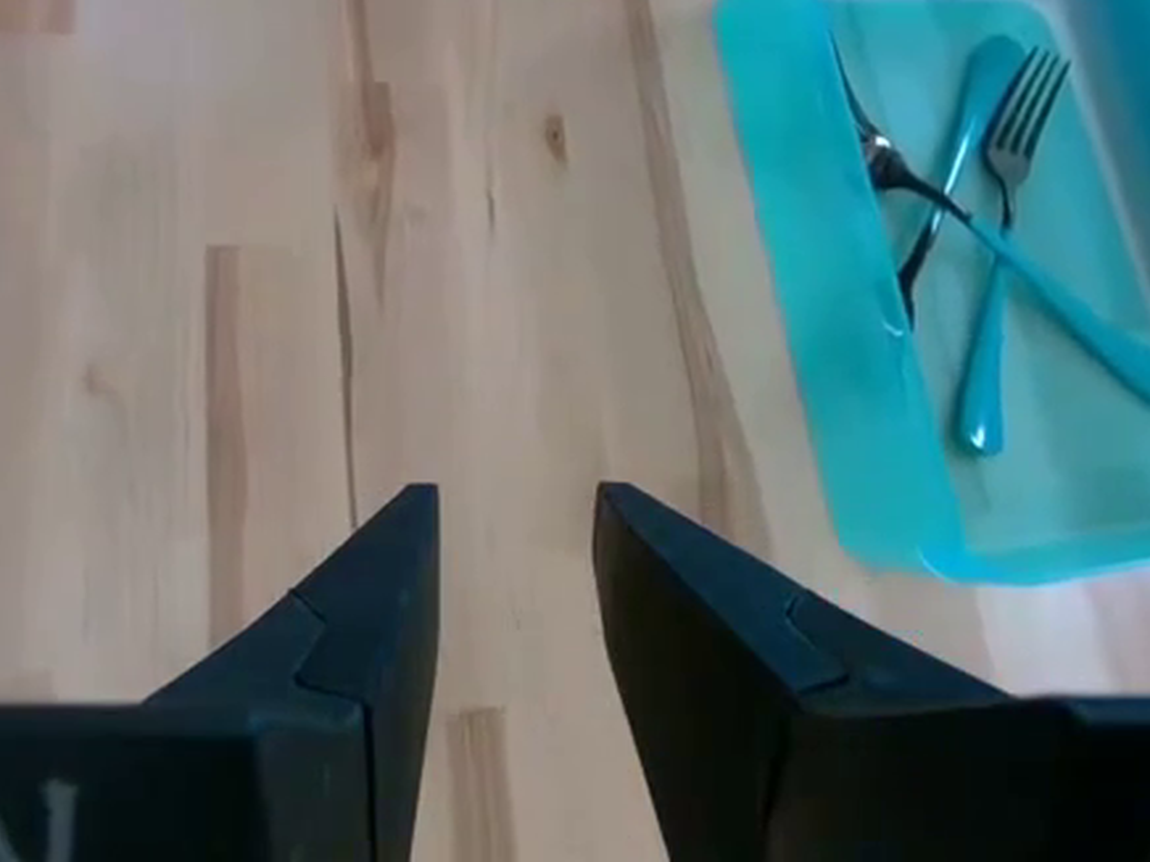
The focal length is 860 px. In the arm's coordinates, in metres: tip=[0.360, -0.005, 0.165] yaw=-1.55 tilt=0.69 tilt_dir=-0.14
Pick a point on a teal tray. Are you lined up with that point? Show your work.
Teal tray: at (1124, 483)
Going straight down, the gripper lands at: (414, 614)
Offset right in the picture ≈ 0.271 m
Offset up in the picture ≈ 0.049 m
Picture right, in the arm's axes = (cos(yaw), sin(yaw)) = (cos(-1.55), sin(-1.55)) = (0.021, -1.000)
Picture up, in the arm's axes = (-sin(yaw), cos(yaw)) = (1.000, 0.021)
Move = offset right × picture right + offset up × picture up = 0.271 × (0.021, -1.000) + 0.049 × (1.000, 0.021) = (0.055, -0.270) m
Goal = tip + move = (0.360, -0.005) + (0.055, -0.270) = (0.415, -0.275) m
Distance to move = √(0.055² + (-0.270)²) = 0.276 m
Lined up (within 0.02 m)? 0.276 ≥ 0.02, so no
